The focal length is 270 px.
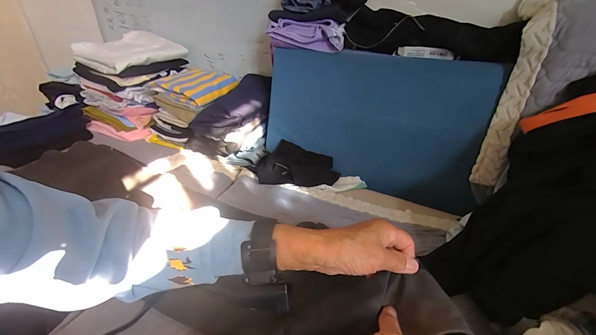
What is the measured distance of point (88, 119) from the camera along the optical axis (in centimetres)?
95.5

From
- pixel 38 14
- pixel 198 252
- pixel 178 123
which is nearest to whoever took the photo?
pixel 198 252

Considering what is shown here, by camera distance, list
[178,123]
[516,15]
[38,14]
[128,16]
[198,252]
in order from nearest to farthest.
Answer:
[198,252] → [516,15] → [178,123] → [128,16] → [38,14]

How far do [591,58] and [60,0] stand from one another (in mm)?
1915

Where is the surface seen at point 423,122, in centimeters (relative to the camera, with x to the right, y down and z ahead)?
(29.7, -10.8, 63.9)

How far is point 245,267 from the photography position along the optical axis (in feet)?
0.958

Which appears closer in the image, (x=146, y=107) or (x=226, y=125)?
(x=226, y=125)

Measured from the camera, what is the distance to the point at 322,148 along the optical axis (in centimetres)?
75.8

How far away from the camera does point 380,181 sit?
2.373 ft

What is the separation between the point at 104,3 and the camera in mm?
1149

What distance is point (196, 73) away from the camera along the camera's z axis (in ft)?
3.267

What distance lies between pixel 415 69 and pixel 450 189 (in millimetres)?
304

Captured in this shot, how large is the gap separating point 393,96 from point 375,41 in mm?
180

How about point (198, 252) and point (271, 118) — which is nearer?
point (198, 252)

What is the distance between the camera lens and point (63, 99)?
0.986m

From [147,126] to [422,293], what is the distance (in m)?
0.954

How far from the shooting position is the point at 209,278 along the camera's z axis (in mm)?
289

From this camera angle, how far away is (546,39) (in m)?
0.486

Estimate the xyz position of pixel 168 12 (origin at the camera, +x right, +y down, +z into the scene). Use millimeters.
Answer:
(-502, -599, 1041)

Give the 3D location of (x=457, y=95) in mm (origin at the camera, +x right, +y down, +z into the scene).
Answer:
(361, -162, 610)

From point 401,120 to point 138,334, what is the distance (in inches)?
25.66

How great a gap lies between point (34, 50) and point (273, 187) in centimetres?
170.7

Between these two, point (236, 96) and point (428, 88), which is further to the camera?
point (236, 96)
